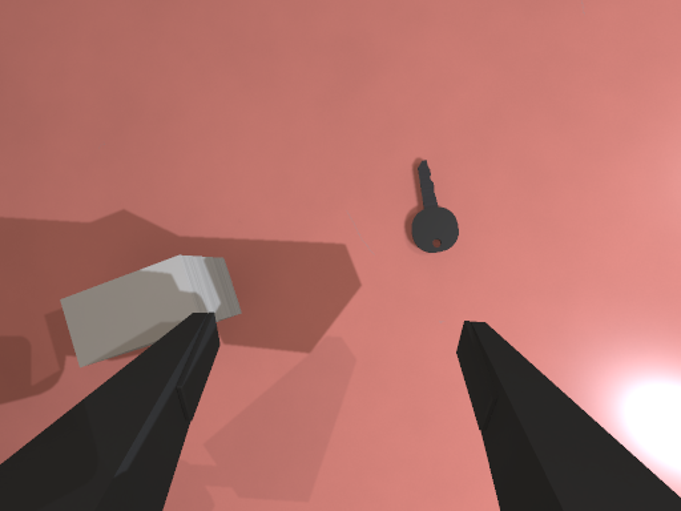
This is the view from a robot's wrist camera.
For my depth test, please say which of the key seen at (432, 218) and the block seen at (146, 305) is the farther object. The key lies farther out.
Report the depth value at the surface at (234, 342). Use centimetres. Approximately 20.4 cm.
What depth would a depth sensor at the camera report for the surface at (232, 153), in centimetres? It's roughly 20.7 cm from the lens.
depth check: the surface at (148, 313) beyond the surface at (297, 417)? Answer yes or no. no
